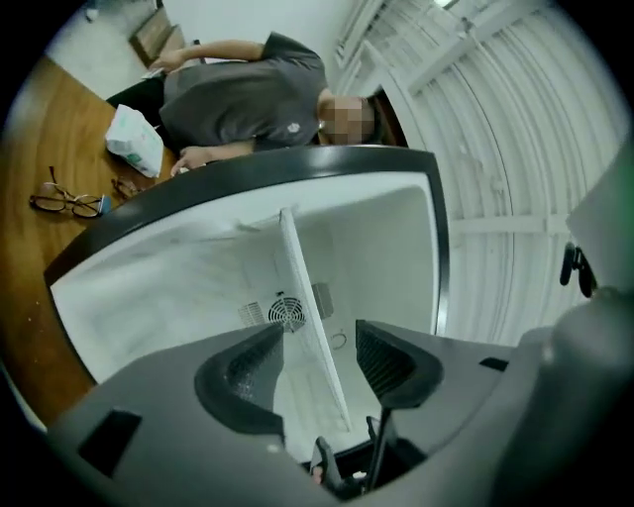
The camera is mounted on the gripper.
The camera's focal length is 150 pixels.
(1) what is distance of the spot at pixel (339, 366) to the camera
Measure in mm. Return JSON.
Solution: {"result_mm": 322}
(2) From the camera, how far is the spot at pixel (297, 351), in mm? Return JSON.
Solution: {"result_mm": 310}
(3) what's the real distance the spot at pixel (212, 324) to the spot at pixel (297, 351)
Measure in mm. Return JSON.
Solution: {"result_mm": 197}
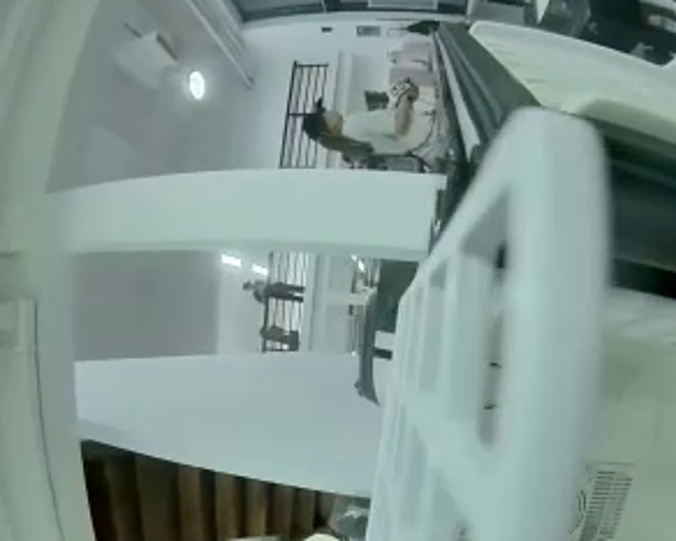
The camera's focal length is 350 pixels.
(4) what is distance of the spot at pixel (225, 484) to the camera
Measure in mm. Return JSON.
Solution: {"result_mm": 2091}
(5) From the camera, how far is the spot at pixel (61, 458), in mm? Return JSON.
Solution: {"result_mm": 1229}
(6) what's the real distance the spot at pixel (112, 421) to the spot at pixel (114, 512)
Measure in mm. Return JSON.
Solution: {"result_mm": 713}
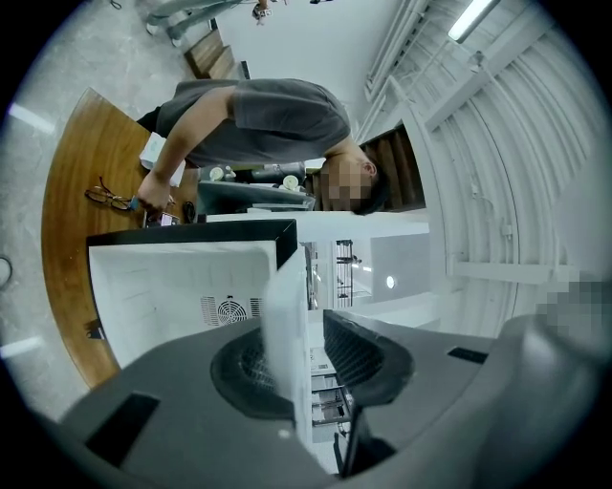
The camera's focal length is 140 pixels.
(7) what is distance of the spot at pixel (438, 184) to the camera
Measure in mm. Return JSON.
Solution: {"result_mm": 1172}
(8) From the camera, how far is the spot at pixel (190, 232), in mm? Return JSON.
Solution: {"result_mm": 135}
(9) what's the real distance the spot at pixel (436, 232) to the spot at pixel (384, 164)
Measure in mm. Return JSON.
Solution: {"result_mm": 1296}
